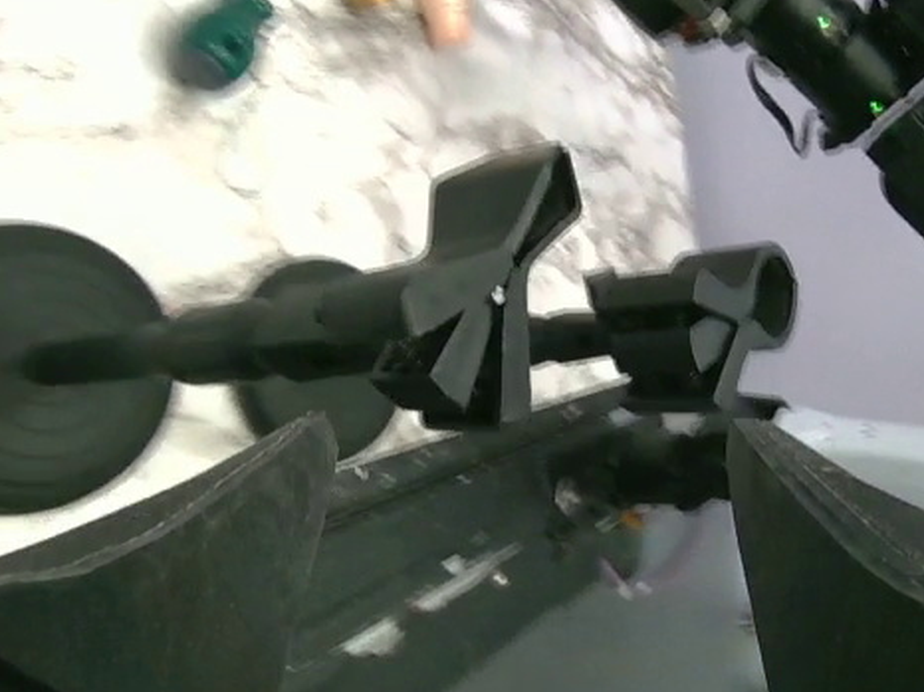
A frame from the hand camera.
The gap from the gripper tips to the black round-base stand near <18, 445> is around 23.6 centimetres.
